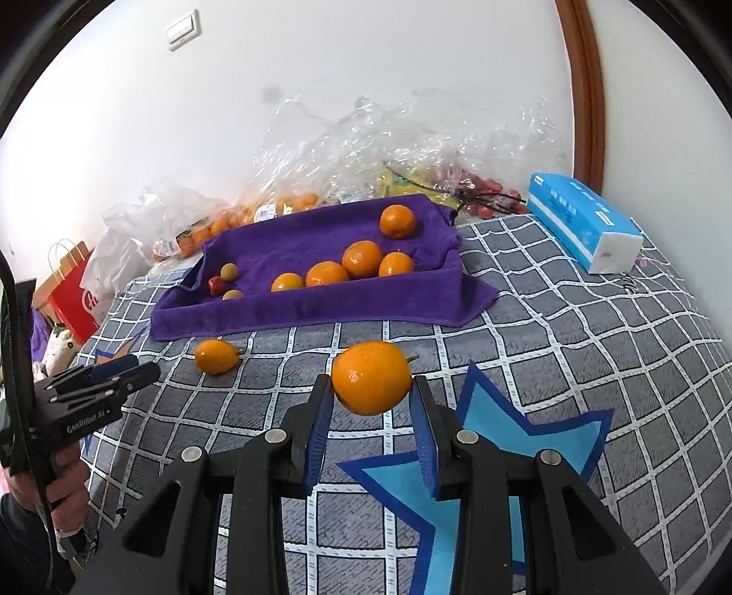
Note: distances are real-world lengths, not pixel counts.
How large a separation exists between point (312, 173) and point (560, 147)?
0.516m

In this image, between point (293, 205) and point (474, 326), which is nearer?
point (474, 326)

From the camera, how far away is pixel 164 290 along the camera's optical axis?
373 mm

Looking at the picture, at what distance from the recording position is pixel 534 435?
0.449 feet

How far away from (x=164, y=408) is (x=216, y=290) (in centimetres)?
16.4

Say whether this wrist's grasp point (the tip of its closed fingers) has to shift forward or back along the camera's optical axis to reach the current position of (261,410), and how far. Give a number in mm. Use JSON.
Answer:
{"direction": "forward", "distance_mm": 58}

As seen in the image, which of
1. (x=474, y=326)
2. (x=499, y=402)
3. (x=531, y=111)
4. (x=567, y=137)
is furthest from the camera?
(x=567, y=137)

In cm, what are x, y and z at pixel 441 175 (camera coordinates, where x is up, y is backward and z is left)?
(20.2, -37.7, -10.5)

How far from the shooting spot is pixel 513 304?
0.224 m

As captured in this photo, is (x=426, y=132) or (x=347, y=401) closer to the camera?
(x=347, y=401)

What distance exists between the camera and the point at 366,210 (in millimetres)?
384

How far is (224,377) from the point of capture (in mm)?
221

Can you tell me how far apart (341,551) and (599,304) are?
0.266 m

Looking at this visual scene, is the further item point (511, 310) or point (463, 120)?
point (463, 120)

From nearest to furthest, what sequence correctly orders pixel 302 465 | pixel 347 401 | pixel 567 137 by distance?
pixel 302 465, pixel 347 401, pixel 567 137

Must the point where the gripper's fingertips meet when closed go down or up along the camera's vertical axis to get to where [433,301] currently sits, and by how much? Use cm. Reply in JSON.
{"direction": "up", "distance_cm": 4.4}

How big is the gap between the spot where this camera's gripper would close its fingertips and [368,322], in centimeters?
12.0

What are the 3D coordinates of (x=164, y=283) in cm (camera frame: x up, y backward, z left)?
(4.7, -38.1, 35.0)

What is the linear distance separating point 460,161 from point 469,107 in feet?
0.578

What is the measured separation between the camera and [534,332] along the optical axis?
18.9cm

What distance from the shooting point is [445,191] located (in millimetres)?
383

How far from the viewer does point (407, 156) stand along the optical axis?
0.381 meters

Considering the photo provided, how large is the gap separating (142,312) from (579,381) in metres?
0.540

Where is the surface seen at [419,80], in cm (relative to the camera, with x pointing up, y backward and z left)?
(41.7, -37.6, -8.7)

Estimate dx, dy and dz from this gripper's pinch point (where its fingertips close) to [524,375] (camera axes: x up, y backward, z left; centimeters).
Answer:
(-0.7, -4.0, -10.4)

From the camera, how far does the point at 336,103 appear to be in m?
0.410

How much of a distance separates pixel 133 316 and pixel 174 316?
18.1cm
